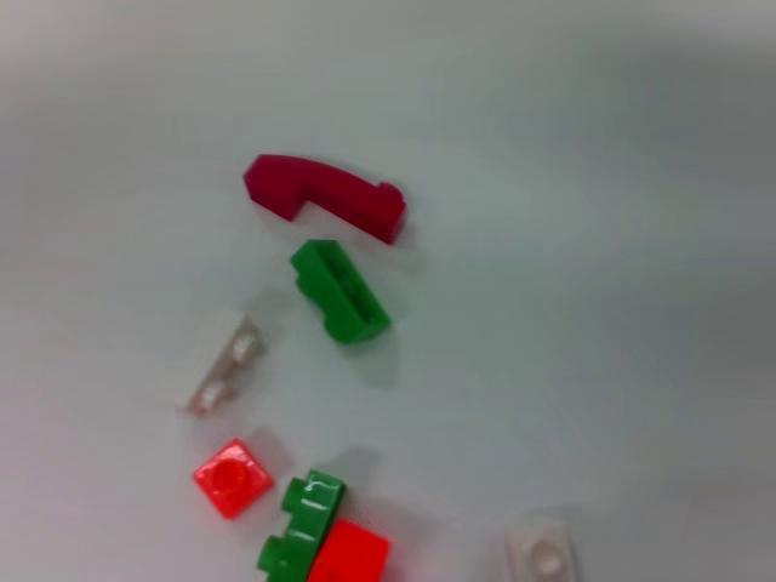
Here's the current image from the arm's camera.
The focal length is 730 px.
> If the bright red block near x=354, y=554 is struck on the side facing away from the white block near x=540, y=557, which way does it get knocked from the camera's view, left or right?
right
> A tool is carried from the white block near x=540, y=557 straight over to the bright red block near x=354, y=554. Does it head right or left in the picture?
left
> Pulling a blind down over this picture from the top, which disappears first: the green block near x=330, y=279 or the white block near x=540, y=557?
the green block
